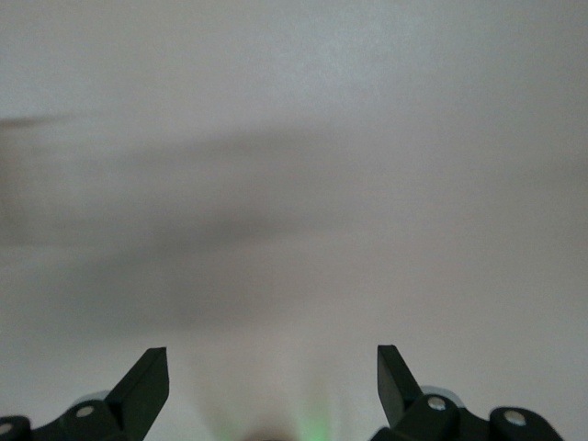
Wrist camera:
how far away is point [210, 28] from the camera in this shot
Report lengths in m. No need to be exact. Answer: 0.42
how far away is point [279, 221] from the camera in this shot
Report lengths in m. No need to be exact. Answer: 0.51
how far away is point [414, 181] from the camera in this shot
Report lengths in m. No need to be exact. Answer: 0.49
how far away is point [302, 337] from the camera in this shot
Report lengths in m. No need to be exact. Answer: 0.57
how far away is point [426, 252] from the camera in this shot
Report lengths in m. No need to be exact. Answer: 0.53
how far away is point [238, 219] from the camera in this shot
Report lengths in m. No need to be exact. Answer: 0.50
